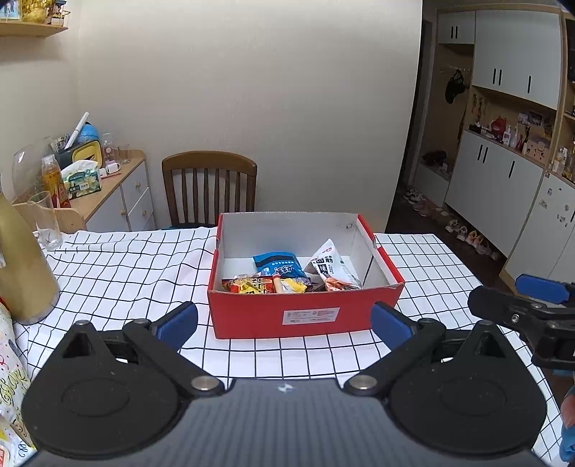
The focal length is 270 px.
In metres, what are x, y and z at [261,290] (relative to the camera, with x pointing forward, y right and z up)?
(0.415, -0.035, -0.080)

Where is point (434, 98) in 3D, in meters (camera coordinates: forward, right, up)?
(2.385, 1.692, 1.582)

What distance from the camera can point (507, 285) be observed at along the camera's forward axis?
159.1cm

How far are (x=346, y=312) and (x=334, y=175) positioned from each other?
1014 millimetres

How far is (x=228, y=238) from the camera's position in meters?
0.524

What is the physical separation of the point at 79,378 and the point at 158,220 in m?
1.359

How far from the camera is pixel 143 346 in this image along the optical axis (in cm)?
7.1

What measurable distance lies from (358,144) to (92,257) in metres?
1.176

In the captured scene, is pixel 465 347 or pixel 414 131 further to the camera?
pixel 414 131

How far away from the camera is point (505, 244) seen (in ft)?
5.379

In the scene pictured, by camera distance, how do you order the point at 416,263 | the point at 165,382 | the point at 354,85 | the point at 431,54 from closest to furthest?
the point at 165,382
the point at 416,263
the point at 354,85
the point at 431,54

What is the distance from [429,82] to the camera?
230.1cm

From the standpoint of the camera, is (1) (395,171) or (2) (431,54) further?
(2) (431,54)

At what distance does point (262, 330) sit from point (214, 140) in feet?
3.162

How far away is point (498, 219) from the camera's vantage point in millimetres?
1704

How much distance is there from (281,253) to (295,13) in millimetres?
1014

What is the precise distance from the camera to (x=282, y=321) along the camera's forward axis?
0.371m

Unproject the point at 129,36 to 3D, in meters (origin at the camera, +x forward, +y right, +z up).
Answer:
(0.754, -0.663, 0.865)

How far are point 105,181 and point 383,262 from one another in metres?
0.947

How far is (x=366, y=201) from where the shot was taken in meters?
1.393

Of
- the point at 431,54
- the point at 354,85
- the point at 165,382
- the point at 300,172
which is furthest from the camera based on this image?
the point at 431,54

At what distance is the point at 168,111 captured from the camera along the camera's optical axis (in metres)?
0.993

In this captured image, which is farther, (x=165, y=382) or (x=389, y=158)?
(x=389, y=158)
